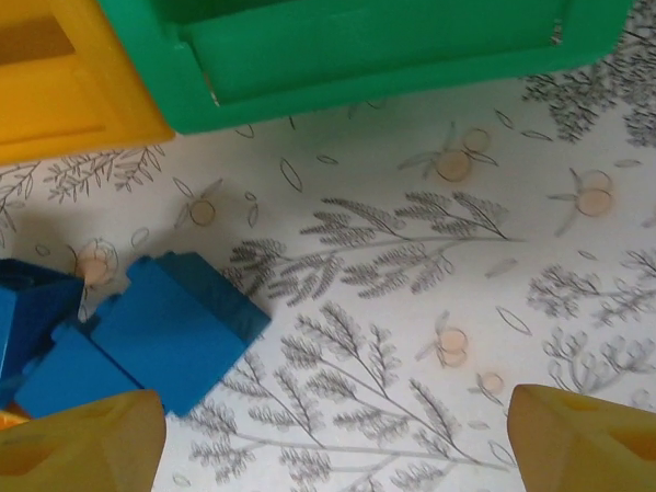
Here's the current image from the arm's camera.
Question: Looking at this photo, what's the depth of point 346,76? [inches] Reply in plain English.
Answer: Along the camera's viewing axis, point 346,76 is 4.4 inches out.

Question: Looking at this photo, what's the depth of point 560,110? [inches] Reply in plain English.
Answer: Along the camera's viewing axis, point 560,110 is 5.5 inches out.

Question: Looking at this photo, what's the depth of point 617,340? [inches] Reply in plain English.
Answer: Along the camera's viewing axis, point 617,340 is 5.6 inches out.

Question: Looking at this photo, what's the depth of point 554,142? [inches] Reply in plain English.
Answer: Along the camera's viewing axis, point 554,142 is 5.5 inches out.

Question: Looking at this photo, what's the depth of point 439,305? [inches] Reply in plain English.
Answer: Along the camera's viewing axis, point 439,305 is 5.8 inches out.

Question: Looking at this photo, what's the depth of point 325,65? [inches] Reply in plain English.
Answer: Along the camera's viewing axis, point 325,65 is 4.3 inches out.

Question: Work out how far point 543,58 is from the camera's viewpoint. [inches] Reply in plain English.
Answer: Point 543,58 sits 4.3 inches from the camera.

